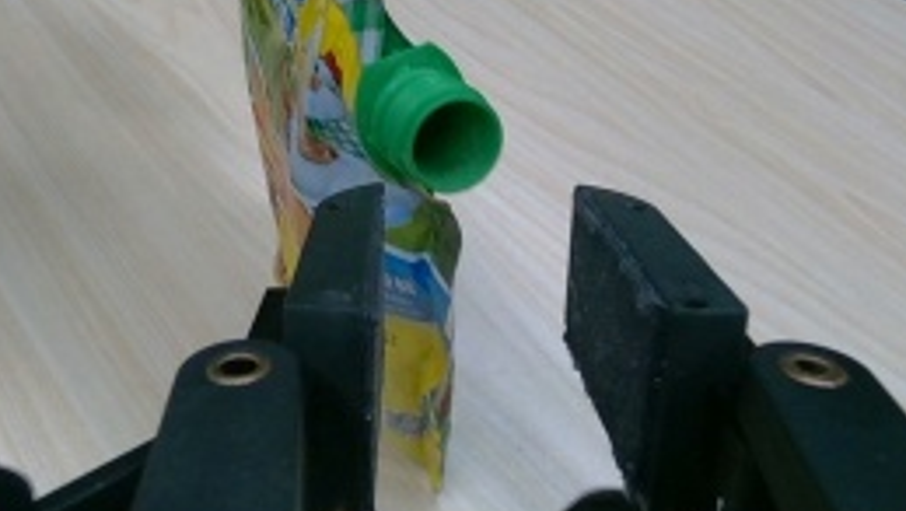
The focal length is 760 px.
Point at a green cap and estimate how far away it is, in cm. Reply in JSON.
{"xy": [421, 85], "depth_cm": 12.0}
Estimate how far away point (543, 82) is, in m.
0.391
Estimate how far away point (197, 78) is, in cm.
38.0
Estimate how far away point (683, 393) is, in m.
0.074
